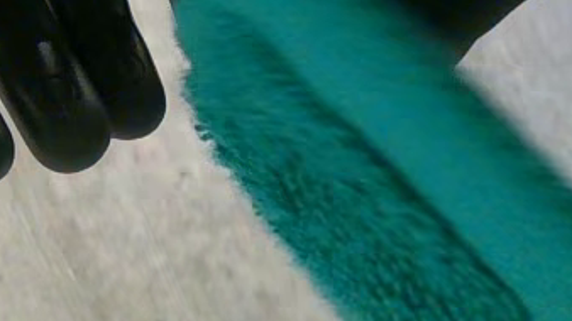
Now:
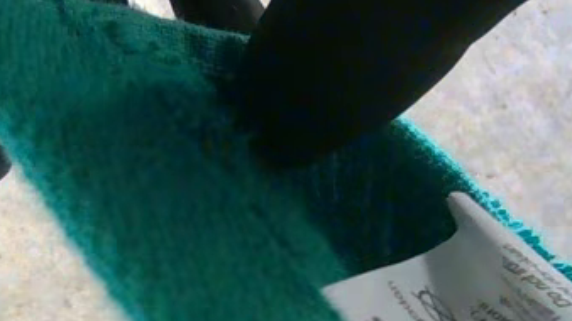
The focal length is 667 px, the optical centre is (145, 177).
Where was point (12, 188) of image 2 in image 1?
out of view
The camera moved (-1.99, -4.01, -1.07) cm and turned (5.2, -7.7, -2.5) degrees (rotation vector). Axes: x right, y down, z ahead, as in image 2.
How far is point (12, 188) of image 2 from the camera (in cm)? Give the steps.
Same point in image 1: out of view, so can't triangulate
Depth ≈ 81.2 cm
